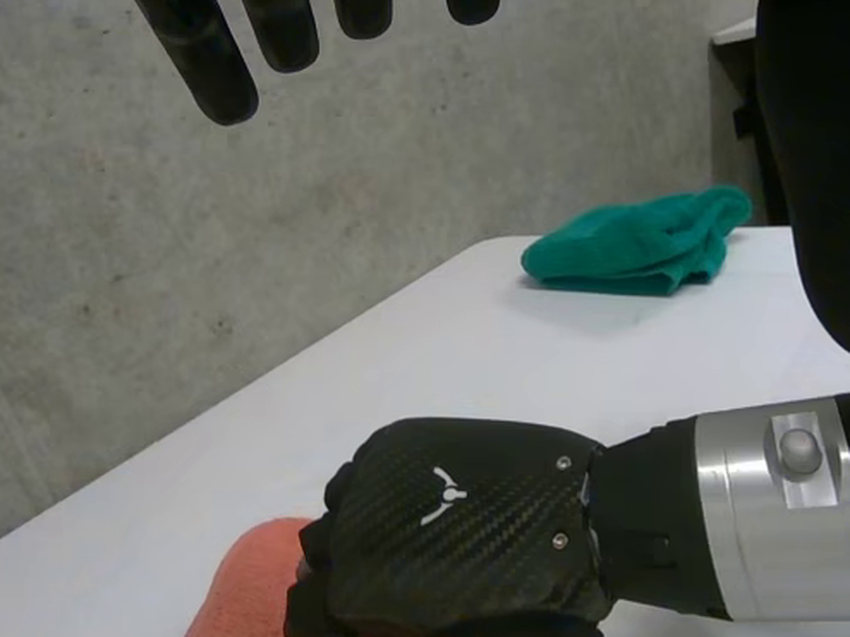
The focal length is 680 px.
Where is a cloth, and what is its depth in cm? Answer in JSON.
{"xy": [661, 244], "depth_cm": 62.7}
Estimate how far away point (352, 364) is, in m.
0.73
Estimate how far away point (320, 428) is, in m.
0.61
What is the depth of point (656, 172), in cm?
148.4
